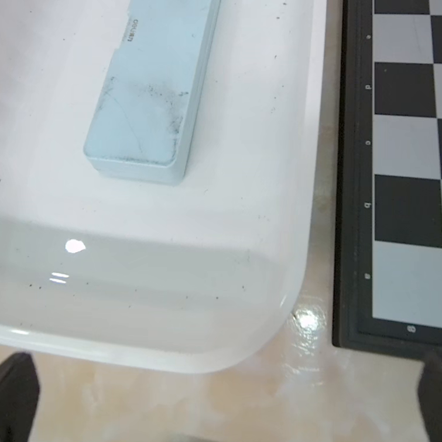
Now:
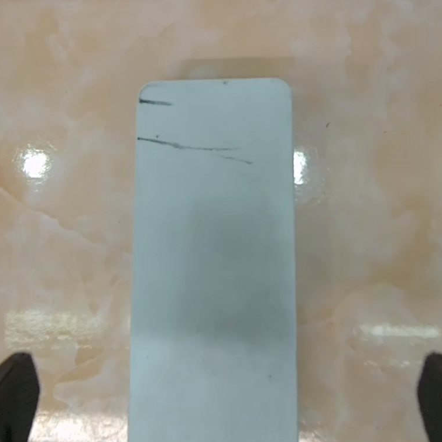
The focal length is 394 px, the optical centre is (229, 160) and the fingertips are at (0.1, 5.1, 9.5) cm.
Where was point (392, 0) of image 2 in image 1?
[373, 420]
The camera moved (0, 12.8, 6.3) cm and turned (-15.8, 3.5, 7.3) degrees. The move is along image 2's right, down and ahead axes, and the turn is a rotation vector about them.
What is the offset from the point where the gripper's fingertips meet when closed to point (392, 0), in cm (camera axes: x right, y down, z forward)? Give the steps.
Match in image 1: (373, 420)
Lens distortion: small, but non-square pixels can throw off triangulation
Depth ≈ 18.4 cm
Right of the camera ≈ 7.6 cm
Down from the camera ≈ -7.0 cm
From the fingertips = (right, down, depth) − fingertips = (7.6, -7.0, 18.4) − (0.1, 5.1, 9.5) = (7.5, -12.1, 8.9) cm
Is that point where the fingertips would close? no
